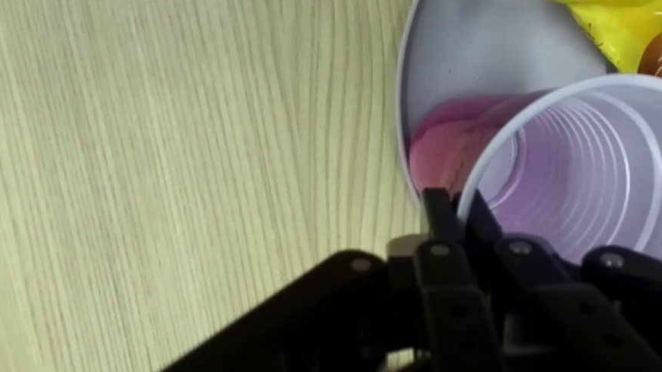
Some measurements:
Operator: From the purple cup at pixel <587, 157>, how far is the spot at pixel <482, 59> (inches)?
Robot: Approximately 3.1in
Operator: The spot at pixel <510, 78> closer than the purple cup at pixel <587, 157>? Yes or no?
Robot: No
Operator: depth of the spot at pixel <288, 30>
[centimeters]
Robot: Approximately 27.6cm
